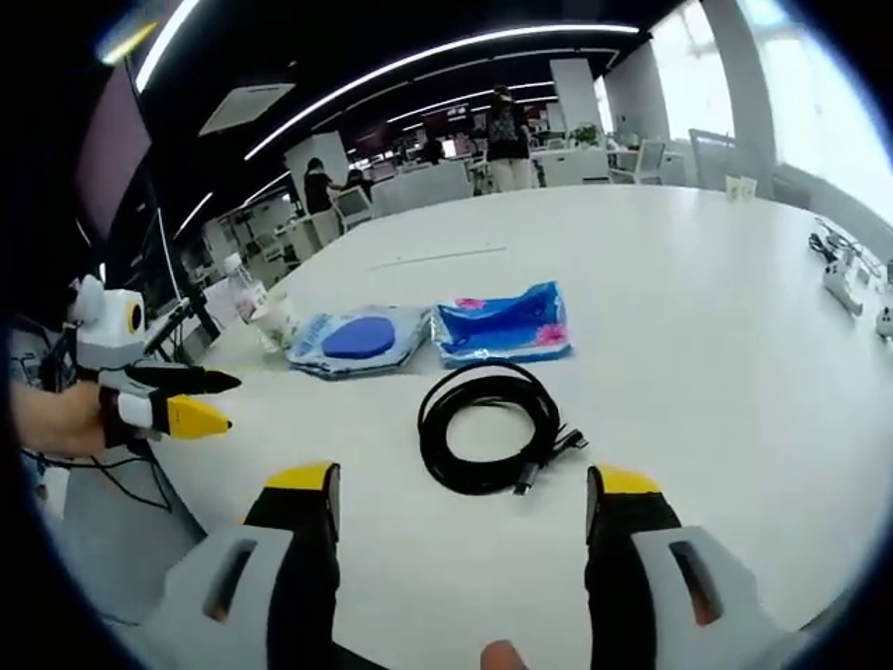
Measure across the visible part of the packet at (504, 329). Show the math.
Real span: about 13.5 cm
Edges: (435, 343), (565, 317)
Apparent span = sqrt((565 - 435)^2 + (343 - 317)^2) = 133 px
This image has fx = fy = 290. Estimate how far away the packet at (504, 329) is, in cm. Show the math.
Distance from the camera = focal length * real span / apparent span = 290 * 13.5 / 133 = 29.4 cm
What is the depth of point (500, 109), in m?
1.999
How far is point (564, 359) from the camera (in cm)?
26.0
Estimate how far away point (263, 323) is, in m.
0.353
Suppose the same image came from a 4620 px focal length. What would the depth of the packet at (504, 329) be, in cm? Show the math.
Distance from the camera = focal length * real span / apparent span = 4620 * 13.5 / 133 = 468.9 cm
